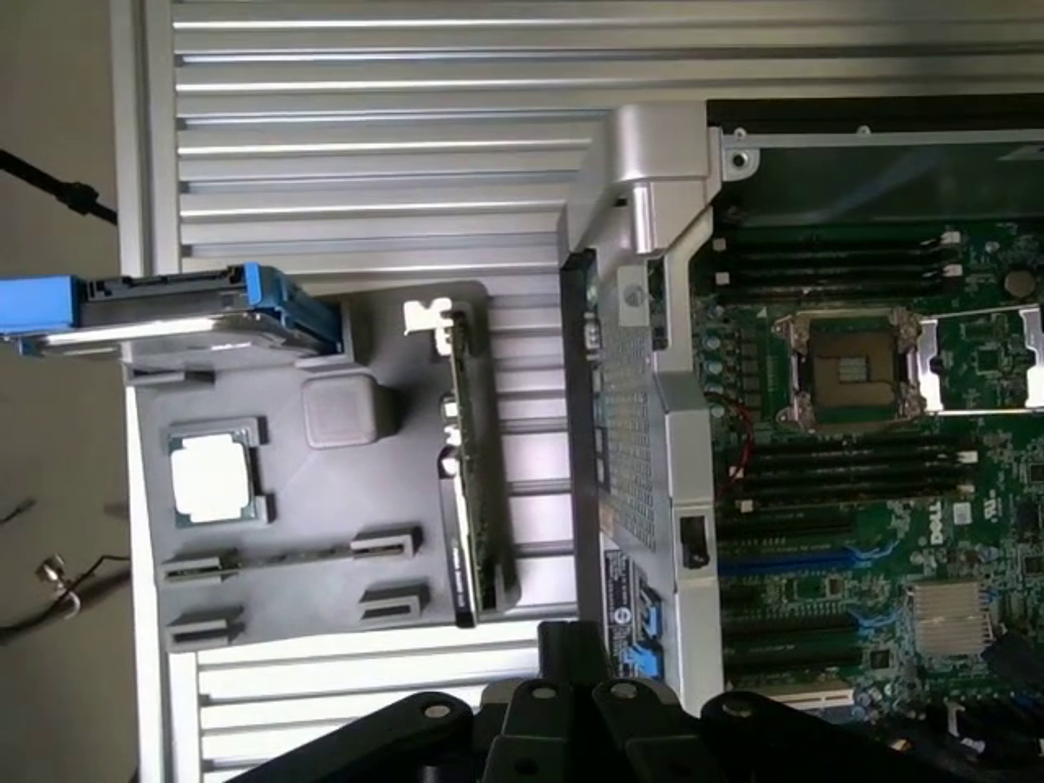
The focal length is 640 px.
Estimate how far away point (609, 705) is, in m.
0.102
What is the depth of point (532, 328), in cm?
40.8
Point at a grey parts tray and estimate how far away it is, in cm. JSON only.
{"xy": [278, 571], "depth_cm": 39.0}
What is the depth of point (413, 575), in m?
0.395
